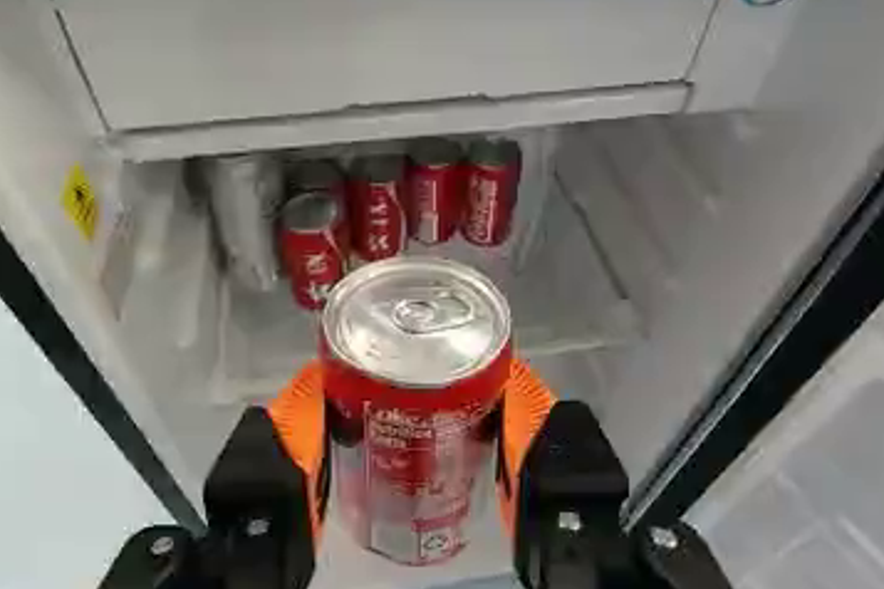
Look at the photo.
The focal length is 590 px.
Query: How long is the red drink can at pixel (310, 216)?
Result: 3.9 inches
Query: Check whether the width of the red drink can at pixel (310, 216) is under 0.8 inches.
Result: no
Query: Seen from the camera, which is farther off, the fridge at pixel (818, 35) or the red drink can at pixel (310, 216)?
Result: the red drink can
